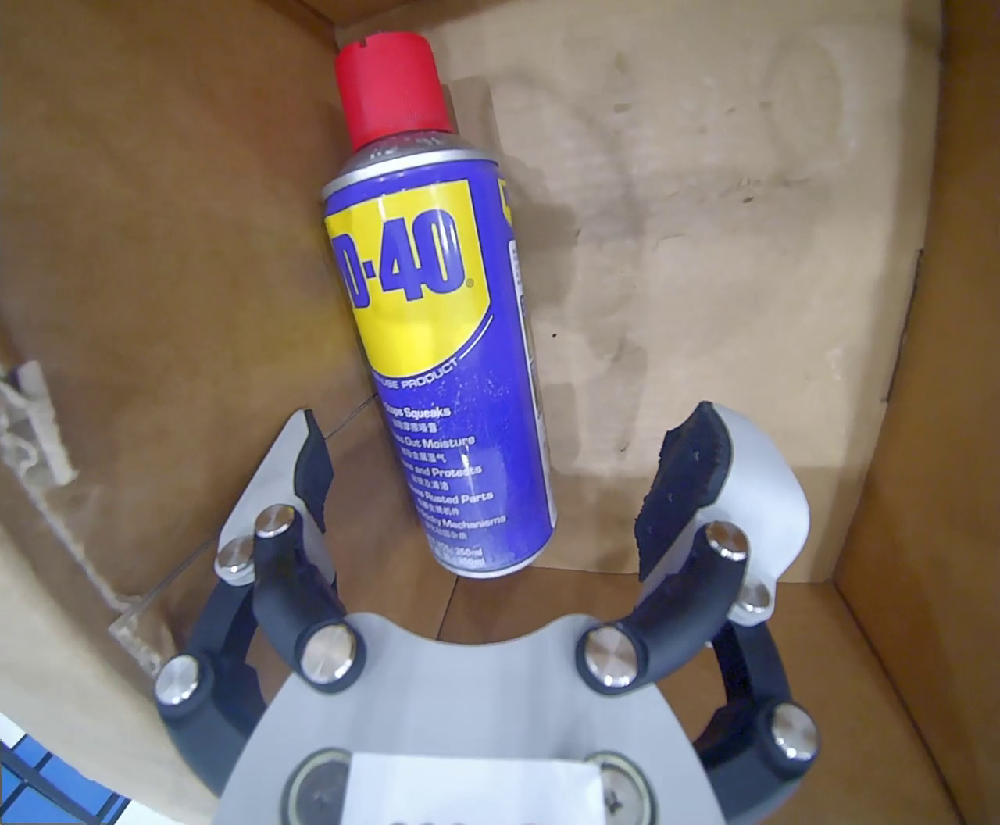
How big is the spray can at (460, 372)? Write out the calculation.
True size ≈ 19.3 cm
Edge pixels: (369, 37), (515, 569)
Size in the image = √((515 - 369)² + (569 - 37)²) = 552 px
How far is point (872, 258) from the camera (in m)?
0.132
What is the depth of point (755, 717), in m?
0.064
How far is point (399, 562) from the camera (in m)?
0.180
